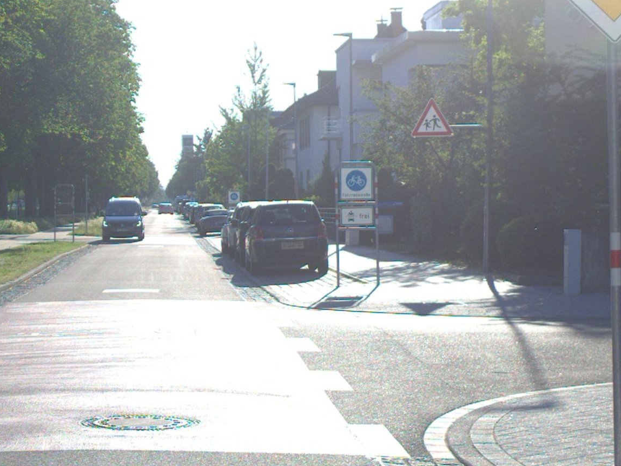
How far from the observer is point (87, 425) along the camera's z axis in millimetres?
12985

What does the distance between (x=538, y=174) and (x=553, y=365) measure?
16.2 m

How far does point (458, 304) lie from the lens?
27861 millimetres

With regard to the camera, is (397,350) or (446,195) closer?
(397,350)

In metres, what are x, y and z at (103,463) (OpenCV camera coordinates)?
(-1.26, 1.39, 11.20)

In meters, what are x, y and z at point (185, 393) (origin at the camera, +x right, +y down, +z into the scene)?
(-1.02, 1.30, 15.10)

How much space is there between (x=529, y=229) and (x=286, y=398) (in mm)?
21757

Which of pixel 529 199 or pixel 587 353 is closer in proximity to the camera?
pixel 587 353

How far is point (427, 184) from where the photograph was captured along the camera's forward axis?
4956 cm

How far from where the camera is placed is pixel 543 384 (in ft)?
53.9

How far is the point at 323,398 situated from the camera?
1509 cm

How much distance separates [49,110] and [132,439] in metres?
58.4

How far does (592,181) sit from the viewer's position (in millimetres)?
33836

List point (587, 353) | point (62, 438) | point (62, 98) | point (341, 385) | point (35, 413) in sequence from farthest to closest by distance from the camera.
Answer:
point (62, 98), point (587, 353), point (341, 385), point (35, 413), point (62, 438)

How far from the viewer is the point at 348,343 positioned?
19.7 metres

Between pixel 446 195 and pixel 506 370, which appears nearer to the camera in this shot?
pixel 506 370

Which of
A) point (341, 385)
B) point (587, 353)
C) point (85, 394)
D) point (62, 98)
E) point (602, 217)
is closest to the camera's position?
point (85, 394)

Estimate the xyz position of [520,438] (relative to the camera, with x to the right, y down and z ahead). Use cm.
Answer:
(143, 139, 1273)

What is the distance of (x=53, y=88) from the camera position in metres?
68.9

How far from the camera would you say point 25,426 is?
12995 mm

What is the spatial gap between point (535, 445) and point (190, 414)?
2.63m

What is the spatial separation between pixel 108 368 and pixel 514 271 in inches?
837

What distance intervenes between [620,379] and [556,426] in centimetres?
379
